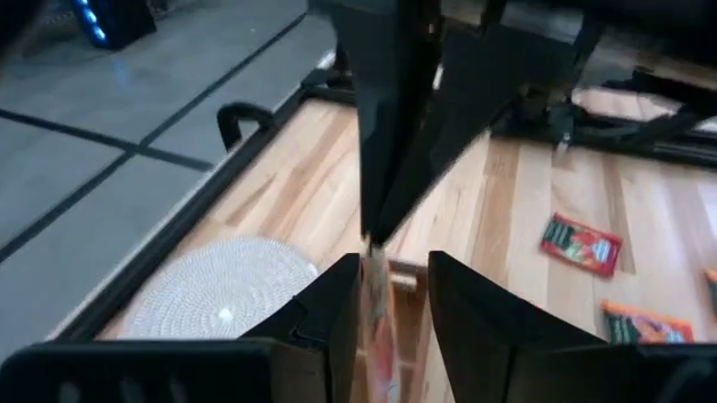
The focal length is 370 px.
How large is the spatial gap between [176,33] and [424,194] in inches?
131.90

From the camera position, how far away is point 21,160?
184.9cm

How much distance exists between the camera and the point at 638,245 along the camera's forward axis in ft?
1.332

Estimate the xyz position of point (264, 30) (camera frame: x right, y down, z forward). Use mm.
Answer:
(-721, -1305, 2840)

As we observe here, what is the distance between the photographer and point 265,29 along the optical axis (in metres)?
2.857

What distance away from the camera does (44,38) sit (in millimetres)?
2879

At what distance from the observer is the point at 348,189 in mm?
487

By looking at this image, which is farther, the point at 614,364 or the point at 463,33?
the point at 463,33

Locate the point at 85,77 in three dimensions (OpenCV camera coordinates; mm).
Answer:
(-1784, -811, 2429)

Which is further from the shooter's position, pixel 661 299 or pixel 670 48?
pixel 661 299

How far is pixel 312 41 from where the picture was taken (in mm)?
2673

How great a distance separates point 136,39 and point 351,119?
2.940 metres

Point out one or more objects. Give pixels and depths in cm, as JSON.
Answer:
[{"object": "held sachet", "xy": [378, 339], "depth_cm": 12.2}, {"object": "round white disc", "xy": [218, 287], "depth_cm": 38.0}]

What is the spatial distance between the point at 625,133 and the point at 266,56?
242.6cm

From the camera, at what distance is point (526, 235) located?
0.423 m

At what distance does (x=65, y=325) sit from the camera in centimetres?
34.5

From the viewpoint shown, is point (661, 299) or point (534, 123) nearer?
point (661, 299)

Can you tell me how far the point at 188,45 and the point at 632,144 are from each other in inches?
115.30
